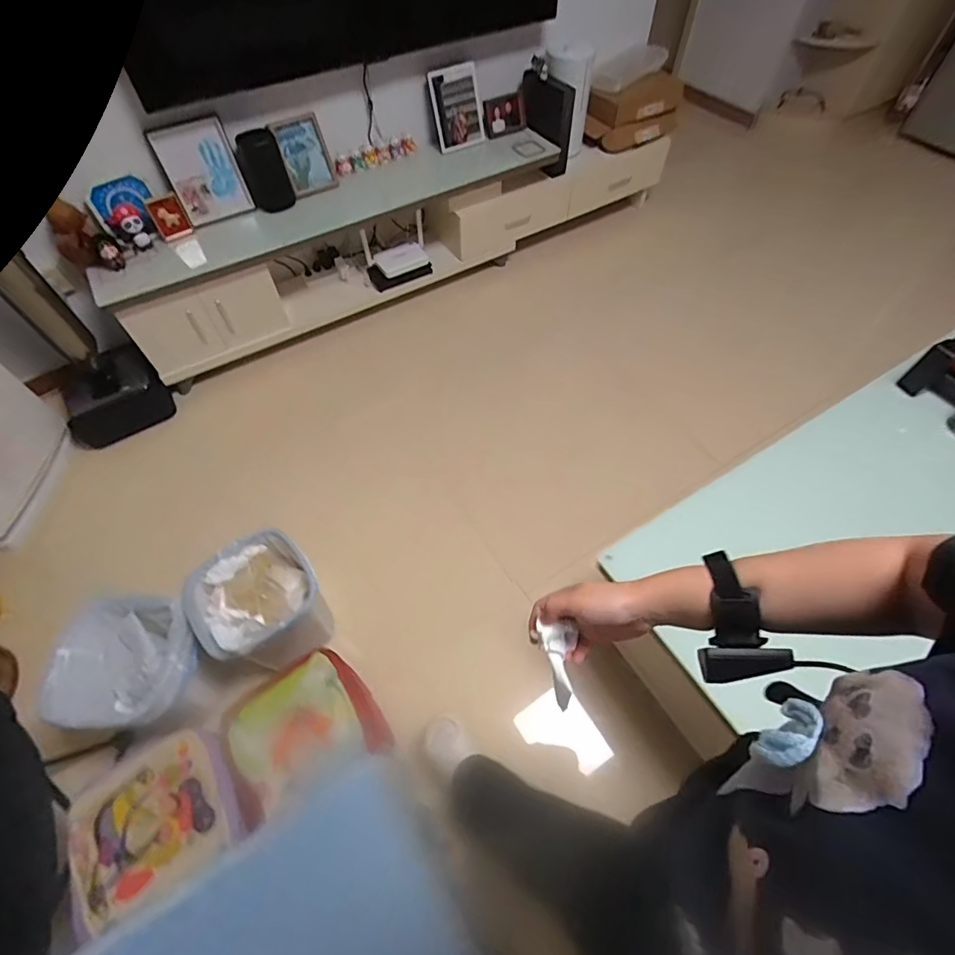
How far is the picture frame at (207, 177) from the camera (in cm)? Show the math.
Opposite edges: (182, 122), (221, 220)
Real size ≈ 31.3 cm
Apparent size = √((221 − 182)² + (220 − 122)²) = 105 px
Focal length ≈ 490 px
Depth = focal length × real size / apparent size = 490 × 31.3 / 105 = 146.1 cm
